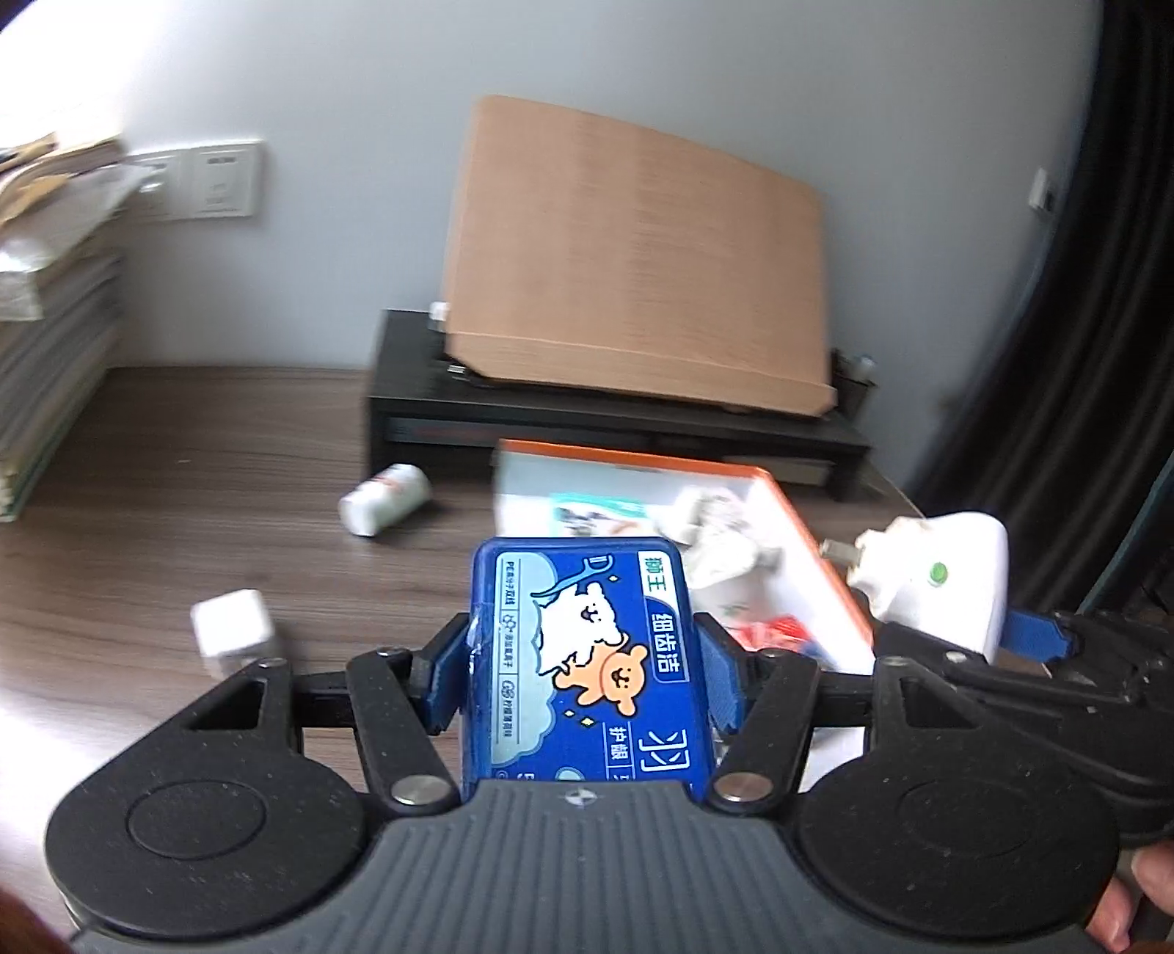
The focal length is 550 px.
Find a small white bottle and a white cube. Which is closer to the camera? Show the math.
Small white bottle: pixel (384, 501), depth ≈ 35.2 cm
White cube: pixel (233, 632), depth ≈ 23.8 cm
Depths: 23.8 < 35.2
Closer: white cube
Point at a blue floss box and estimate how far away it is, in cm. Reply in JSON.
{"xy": [588, 661], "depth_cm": 12.3}
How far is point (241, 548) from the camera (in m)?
0.317
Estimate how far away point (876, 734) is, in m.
0.069
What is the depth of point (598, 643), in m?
0.126
